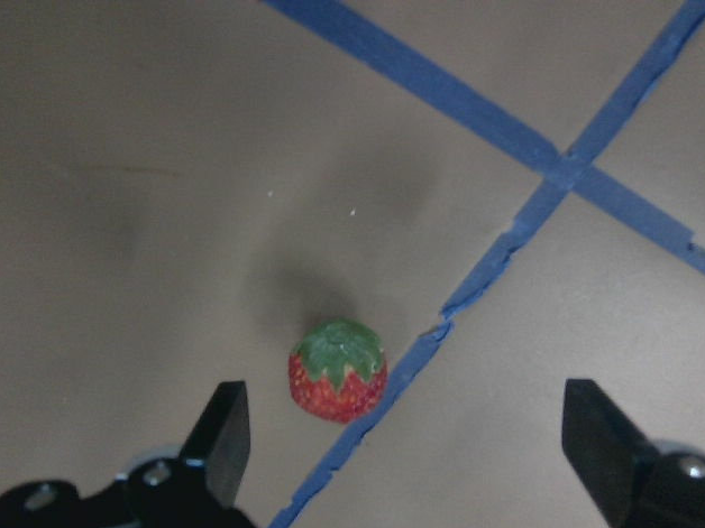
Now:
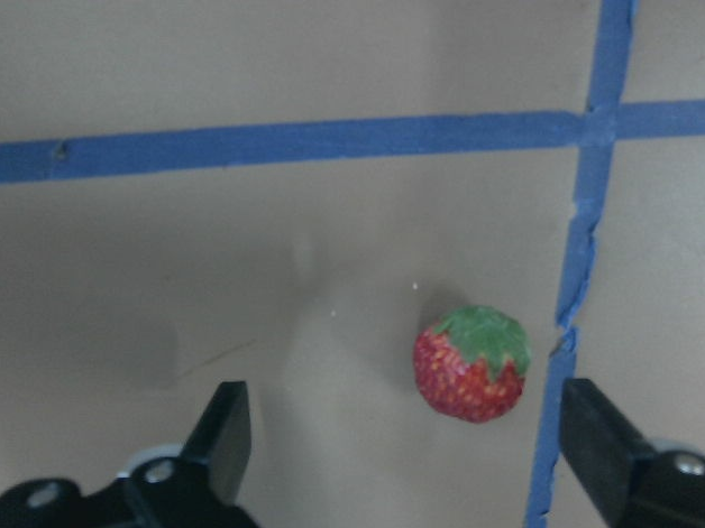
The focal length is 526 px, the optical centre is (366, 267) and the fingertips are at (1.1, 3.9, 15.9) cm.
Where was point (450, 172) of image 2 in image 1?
[440, 133]
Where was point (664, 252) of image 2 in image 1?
[550, 301]
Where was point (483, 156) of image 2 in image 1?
[472, 137]
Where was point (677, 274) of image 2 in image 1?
[548, 324]
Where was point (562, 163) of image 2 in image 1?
[525, 183]
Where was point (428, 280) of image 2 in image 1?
[366, 216]
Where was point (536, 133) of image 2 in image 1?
[520, 146]
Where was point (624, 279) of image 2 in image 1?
[510, 305]
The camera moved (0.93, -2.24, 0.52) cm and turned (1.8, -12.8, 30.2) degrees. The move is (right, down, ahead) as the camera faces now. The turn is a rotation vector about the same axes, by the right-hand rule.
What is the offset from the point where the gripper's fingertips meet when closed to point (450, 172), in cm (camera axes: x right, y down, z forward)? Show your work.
In image 1: (440, 133)
Lens distortion: small
With the camera's turn undone = (440, 133) rotated by (-1.8, 12.8, -30.2) degrees = (481, 94)
Shift in y = 94 − 172 = -78 px
Pixels from centre = 94 − 267 = -173 px
Depth = (focal length × move down − pixels from centre × move ahead) ÷ shift = (526 × (-2.24) − (-173) × 0.52) ÷ (-78) = (-1178.24 − (-89.96)) ÷ (-78) = -1088.28 ÷ (-78) = 14.0 cm
Right of the camera = (x − centre x) × depth ÷ focal length = (450 − 366) × 14.0 ÷ 526 = 2.2 cm
Down from the camera = (y − centre y) × depth ÷ focal length = (172 − 267) × 14.0 ÷ 526 = -2.5 cm
Offset = (right, down, depth) − fingertips = (2.2, -2.5, 14.0) − (1.1, 3.9, 15.9) = (1.1, -6.4, -1.9) cm
If I closed now, would that point be between the fingertips? no
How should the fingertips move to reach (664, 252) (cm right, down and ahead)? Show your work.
In image 1: (550, 301)
Lens distortion: small
With the camera's turn undone = (550, 301) rotated by (-1.8, 12.8, -30.2) degrees = (685, 181)
Shift in y = 181 − 252 = -71 px
Pixels from centre = 181 − 267 = -86 px
Depth = (focal length × move down − pixels from centre × move ahead) ÷ shift = (526 × (-2.24) − (-86) × 0.52) ÷ (-71) = (-1178.24 − (-44.72)) ÷ (-71) = -1133.52 ÷ (-71) = 16.0 cm
Right of the camera = (x − centre x) × depth ÷ focal length = (664 − 366) × 16.0 ÷ 526 = 9.1 cm
Down from the camera = (y − centre y) × depth ÷ focal length = (252 − 267) × 16.0 ÷ 526 = -0.5 cm
Offset = (right, down, depth) − fingertips = (9.1, -0.5, 16.0) − (1.1, 3.9, 15.9) = (8.0, -4.4, 0.1) cm
If I closed now, would that point be between the fingertips? no
